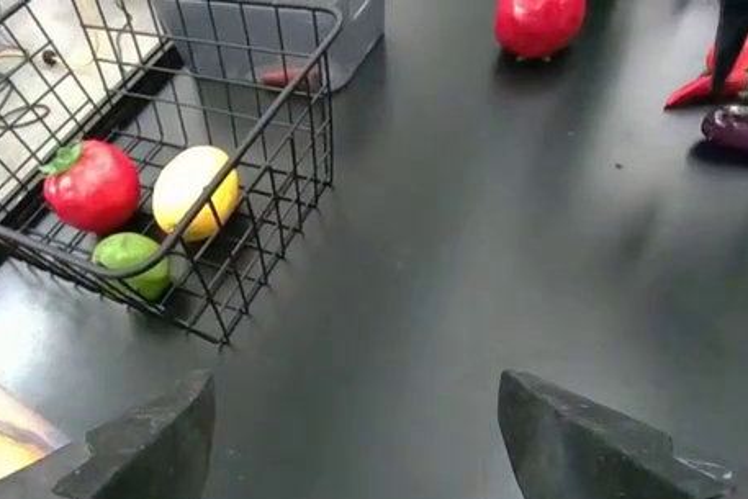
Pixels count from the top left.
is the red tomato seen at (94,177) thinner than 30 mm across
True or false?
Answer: False
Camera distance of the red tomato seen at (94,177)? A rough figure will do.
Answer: 386 mm
